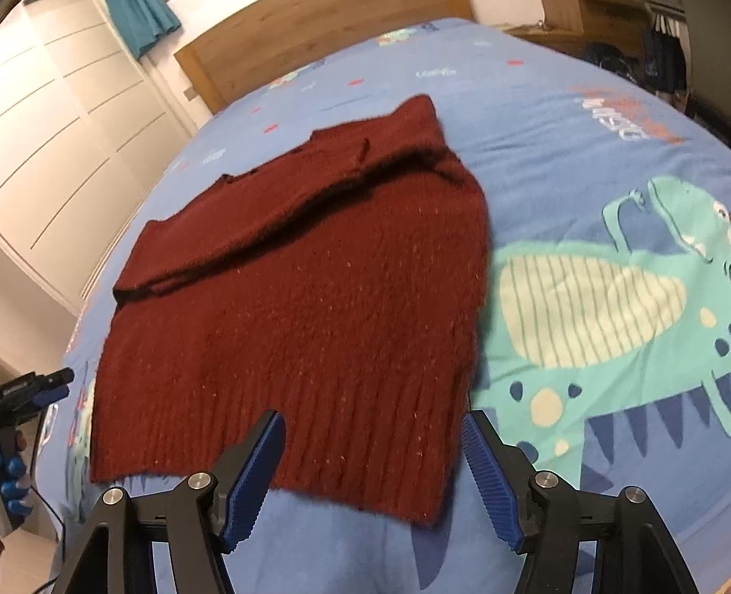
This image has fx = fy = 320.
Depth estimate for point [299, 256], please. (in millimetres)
The camera is 268 mm from point [299, 256].

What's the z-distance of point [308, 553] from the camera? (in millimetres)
Somewhere near 143 mm.

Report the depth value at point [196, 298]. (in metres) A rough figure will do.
The depth is 0.31 m.

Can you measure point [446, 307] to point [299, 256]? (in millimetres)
Roughly 140 mm.

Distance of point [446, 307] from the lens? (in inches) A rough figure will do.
That's 7 in.

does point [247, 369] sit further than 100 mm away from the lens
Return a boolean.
true

